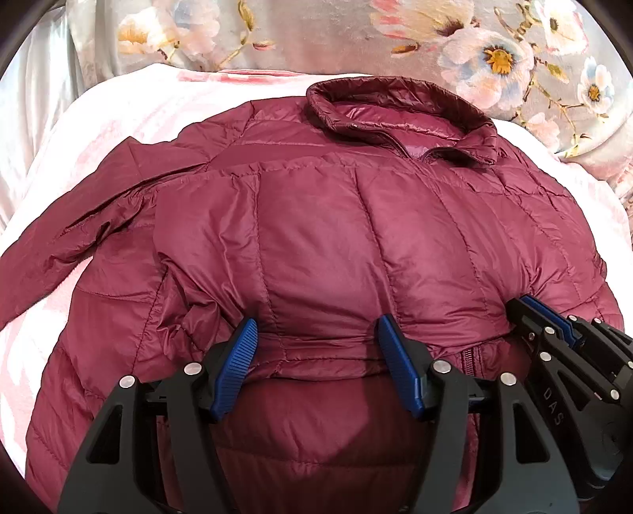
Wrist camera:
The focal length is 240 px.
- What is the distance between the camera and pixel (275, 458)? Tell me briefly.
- Close to 0.075 m.
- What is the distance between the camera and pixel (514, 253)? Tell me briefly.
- Close to 0.140 m.
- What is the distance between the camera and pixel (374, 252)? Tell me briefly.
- Close to 0.123 m.
